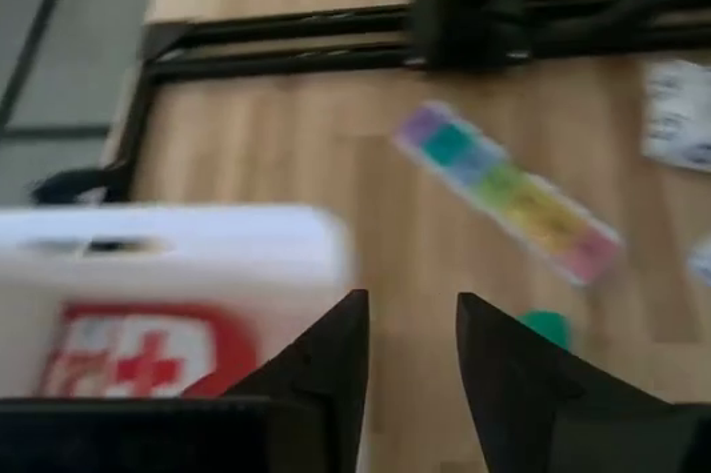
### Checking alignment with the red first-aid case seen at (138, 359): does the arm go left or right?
Should be left.

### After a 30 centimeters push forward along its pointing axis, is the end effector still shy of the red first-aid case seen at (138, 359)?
no

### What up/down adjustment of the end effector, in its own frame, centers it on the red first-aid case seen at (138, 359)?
Go 12.9 centimeters down.

